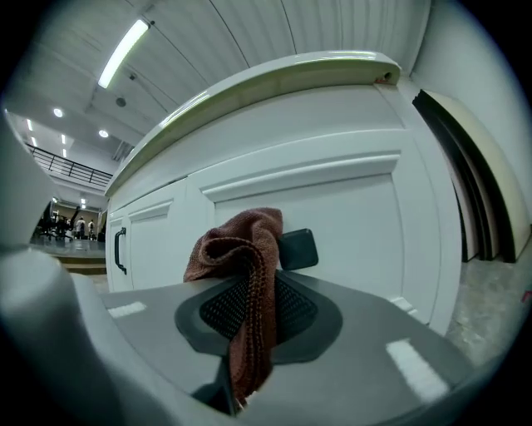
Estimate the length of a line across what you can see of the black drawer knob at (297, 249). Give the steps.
Real size ≈ 3.1 cm
Opposite edges: (293, 231), (301, 268)
Size in the image = √((301 − 293)² + (268 − 231)²) = 38 px
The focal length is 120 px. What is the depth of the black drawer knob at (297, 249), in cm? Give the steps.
Distance = focal length × real size / size in the image = 120 × 3.1 / 38 = 9.8 cm
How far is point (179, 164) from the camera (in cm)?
18.4
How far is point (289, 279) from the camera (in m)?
0.090
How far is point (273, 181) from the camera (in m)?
0.124
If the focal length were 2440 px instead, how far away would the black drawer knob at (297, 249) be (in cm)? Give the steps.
Distance = focal length × real size / size in the image = 2440 × 3.1 / 38 = 199.1 cm
